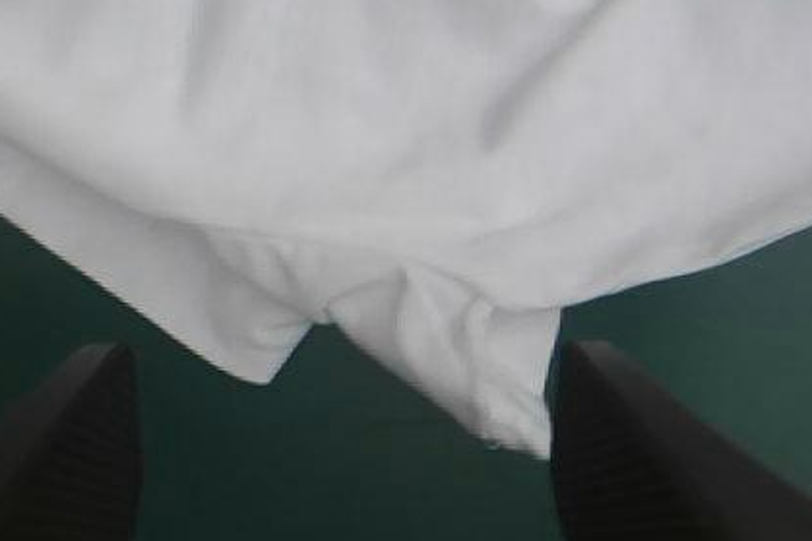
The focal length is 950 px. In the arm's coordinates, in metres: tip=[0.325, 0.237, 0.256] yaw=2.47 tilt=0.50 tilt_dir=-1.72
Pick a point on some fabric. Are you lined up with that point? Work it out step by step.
Fabric: pixel (421, 45)
Going straight down, the gripper lands at: (474, 309)
Gap right in the image ≈ -0.016 m
Gap up in the image ≈ 0.077 m
Image right, in the arm's axes = (cos(yaw), sin(yaw)) = (cos(2.47), sin(2.47)) = (-0.783, 0.622)
Image up, in the arm's axes = (-sin(yaw), cos(yaw)) = (-0.622, -0.783)
Move = gap right * image right + gap up * image up = -0.016 * (-0.783, 0.622) + 0.077 * (-0.622, -0.783) = (-0.035, -0.070) m
Target = tip + move = (0.325, 0.237) + (-0.035, -0.070) = (0.290, 0.167) m
Length of the move = sqrt((-0.035)^2 + (-0.070)^2) = 0.078 m
Lined up (within 0.02 m)? 0.078 >= 0.02, so no
